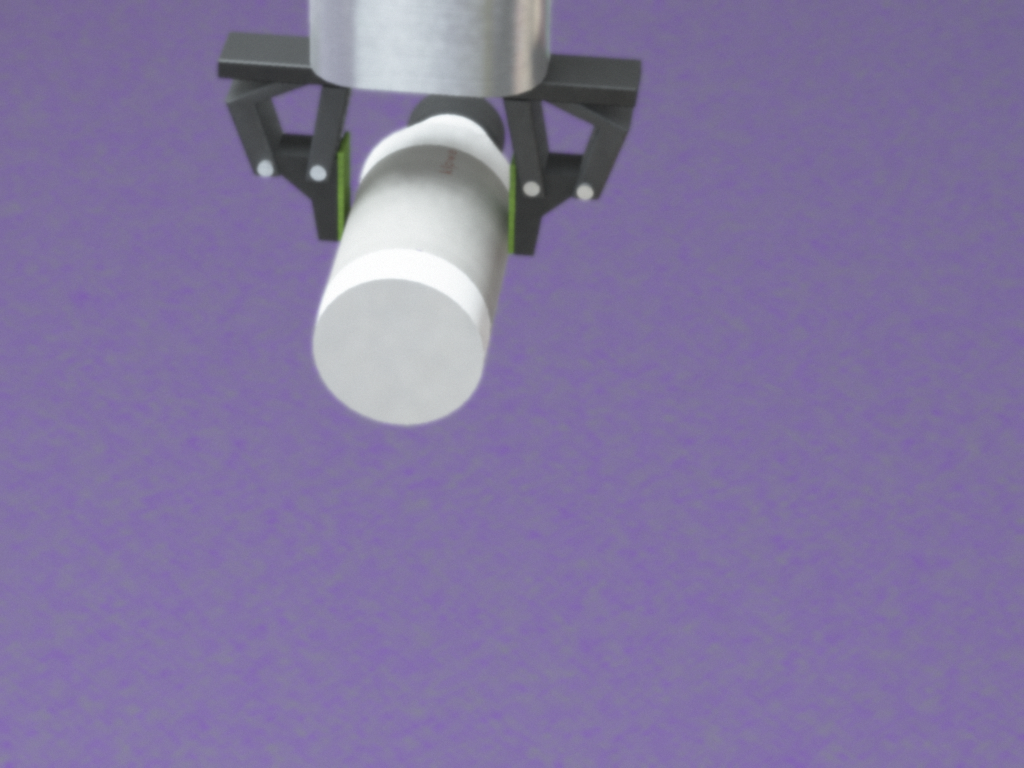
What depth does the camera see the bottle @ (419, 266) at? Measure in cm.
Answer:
95 cm
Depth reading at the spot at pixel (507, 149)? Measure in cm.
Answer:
321 cm
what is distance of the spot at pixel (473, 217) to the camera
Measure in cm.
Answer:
99 cm
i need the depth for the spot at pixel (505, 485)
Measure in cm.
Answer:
275 cm
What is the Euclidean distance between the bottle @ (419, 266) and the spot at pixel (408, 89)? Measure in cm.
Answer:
5 cm
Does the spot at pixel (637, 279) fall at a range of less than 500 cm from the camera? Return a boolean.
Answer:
true
